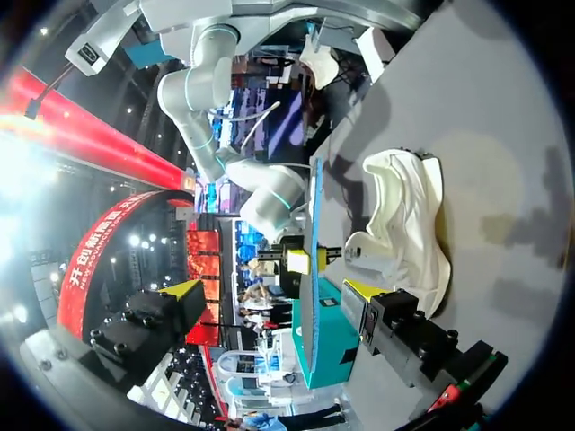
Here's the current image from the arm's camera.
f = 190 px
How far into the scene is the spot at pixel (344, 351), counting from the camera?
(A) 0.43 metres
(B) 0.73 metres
(A)
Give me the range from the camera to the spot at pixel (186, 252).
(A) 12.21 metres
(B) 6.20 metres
(B)
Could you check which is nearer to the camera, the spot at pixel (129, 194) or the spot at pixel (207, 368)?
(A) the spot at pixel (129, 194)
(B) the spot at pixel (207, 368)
(A)
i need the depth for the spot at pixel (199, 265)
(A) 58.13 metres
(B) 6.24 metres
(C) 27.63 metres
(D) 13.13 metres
(B)
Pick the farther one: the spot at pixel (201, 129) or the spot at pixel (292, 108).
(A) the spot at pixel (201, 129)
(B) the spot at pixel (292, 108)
(B)
